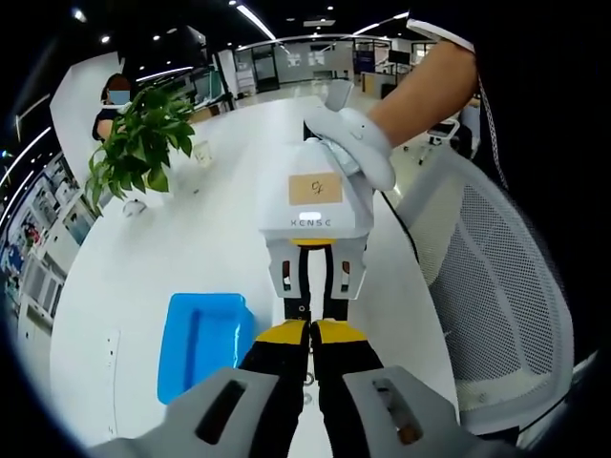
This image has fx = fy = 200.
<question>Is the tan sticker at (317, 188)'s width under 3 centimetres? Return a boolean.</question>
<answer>True</answer>
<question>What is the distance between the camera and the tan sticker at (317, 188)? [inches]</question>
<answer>3.7 inches</answer>
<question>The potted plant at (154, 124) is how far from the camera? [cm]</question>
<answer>32.5 centimetres</answer>
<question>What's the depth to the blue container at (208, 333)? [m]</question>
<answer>0.240 metres</answer>
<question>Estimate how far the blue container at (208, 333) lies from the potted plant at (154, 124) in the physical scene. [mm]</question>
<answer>471 millimetres</answer>
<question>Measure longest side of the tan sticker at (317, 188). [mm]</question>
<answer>25 millimetres</answer>
